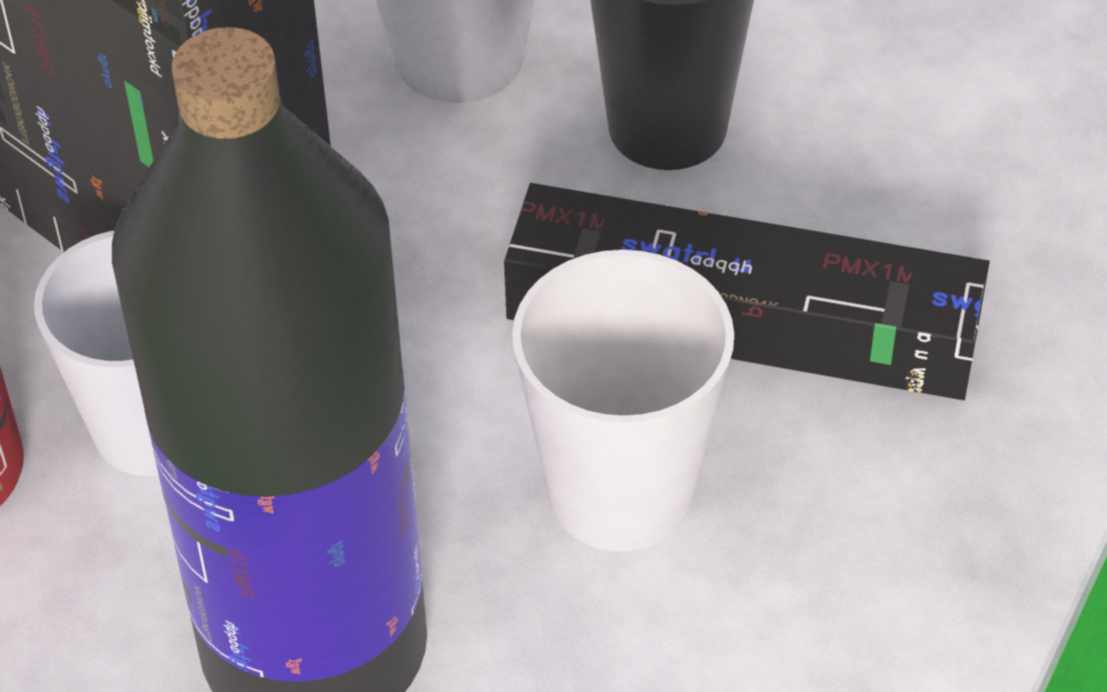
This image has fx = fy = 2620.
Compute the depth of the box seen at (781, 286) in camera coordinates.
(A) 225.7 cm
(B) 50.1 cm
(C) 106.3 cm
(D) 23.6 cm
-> C
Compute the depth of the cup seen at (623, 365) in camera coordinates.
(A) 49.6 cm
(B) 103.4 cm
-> B
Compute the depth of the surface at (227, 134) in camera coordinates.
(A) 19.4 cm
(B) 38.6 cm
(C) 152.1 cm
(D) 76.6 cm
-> D
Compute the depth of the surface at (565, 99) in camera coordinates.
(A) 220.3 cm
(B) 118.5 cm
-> B
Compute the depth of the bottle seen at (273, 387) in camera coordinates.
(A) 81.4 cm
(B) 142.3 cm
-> A
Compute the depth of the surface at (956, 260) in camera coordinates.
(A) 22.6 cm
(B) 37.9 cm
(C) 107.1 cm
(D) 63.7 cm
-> C
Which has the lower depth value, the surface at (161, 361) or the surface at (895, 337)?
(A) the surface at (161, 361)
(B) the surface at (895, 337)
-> A
